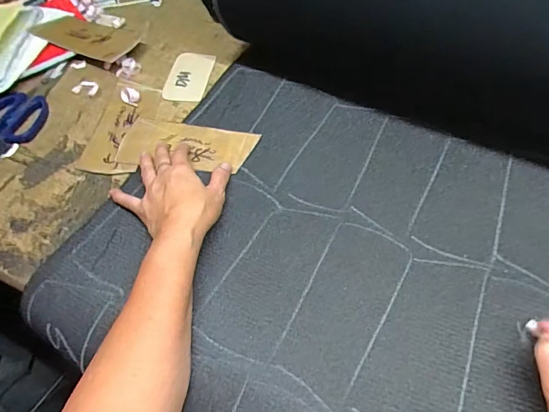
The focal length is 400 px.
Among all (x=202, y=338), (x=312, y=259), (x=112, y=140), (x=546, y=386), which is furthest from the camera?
(x=112, y=140)

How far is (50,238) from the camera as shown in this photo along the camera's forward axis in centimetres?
41.5

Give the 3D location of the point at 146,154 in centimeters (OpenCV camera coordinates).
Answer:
(-14.8, -6.0, 46.1)

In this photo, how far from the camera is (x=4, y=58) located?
541 millimetres

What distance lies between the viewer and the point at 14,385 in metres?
0.531

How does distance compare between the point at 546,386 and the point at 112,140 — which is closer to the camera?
the point at 546,386

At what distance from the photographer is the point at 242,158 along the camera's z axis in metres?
0.466

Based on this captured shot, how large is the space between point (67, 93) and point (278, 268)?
0.382m

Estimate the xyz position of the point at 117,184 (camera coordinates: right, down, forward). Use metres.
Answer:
(-0.180, -0.024, 0.453)

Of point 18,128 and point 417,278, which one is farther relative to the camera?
point 18,128

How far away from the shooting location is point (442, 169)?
1.470ft

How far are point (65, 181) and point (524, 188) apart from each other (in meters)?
0.510

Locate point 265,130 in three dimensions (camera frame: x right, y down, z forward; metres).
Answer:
(-0.011, -0.094, 0.492)

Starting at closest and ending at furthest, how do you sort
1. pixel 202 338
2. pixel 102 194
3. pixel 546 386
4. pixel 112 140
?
pixel 546 386
pixel 202 338
pixel 102 194
pixel 112 140

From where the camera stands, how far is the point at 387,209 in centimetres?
42.2

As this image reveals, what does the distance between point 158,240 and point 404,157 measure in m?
0.288

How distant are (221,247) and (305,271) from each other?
88 mm

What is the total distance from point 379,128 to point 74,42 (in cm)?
44.7

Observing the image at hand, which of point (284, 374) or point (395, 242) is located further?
point (395, 242)

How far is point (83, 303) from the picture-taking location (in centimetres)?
37.0

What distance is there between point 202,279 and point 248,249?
5.5 cm

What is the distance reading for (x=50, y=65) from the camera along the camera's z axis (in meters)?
0.561

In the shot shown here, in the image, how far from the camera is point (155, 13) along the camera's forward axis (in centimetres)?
64.6
